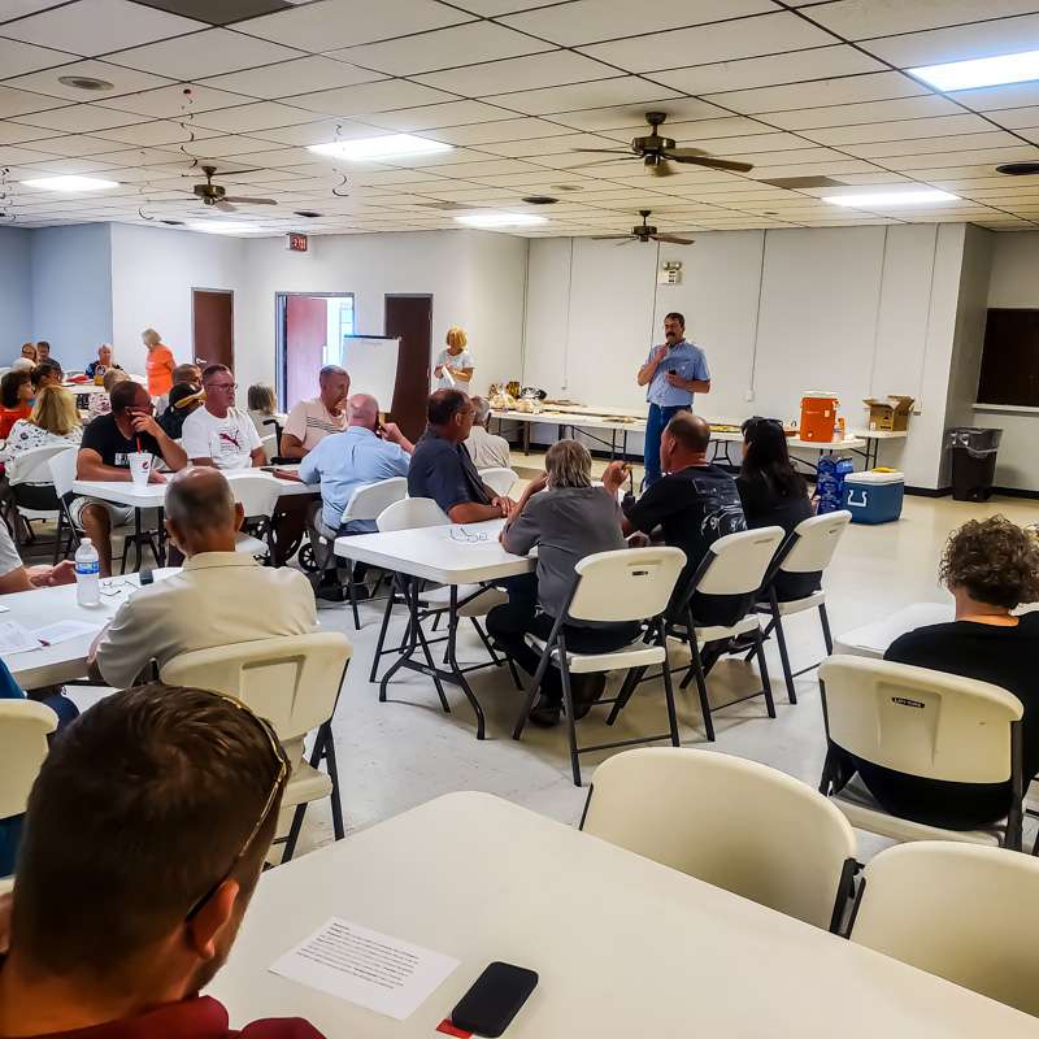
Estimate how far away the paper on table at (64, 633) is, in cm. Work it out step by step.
Edge pixels: (35, 636), (102, 626)
True size ≈ 18.9 cm
Size in pixels = √((102 − 35)² + (636 − 626)²) = 68 px
Focal length ≈ 1000 px
Depth = focal length × true size ÷ size in pixels = 1000 × 18.9 ÷ 68 = 277.9 cm
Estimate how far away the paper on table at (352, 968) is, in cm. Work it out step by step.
Edge pixels: (270, 968), (457, 963)
True size ≈ 25.1 cm
Size in pixels = √((457 − 270)² + (968 − 963)²) = 187 px
Depth = focal length × true size ÷ size in pixels = 1000 × 25.1 ÷ 187 = 134.2 cm
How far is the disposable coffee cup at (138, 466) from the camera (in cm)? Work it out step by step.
Edge pixels: (140, 451), (140, 485)
True size ≈ 18.5 cm
Size in pixels = 485 − 451 = 34 px
Depth = focal length × true size ÷ size in pixels = 1000 × 18.5 ÷ 34 = 544.1 cm
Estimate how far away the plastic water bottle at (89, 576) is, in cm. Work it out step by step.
Edge pixels: (86, 537), (88, 608)
True size ≈ 21.4 cm
Size in pixels = √((88 − 86)² + (608 − 537)²) = 71 px
Depth = focal length × true size ÷ size in pixels = 1000 × 21.4 ÷ 71 = 301.4 cm
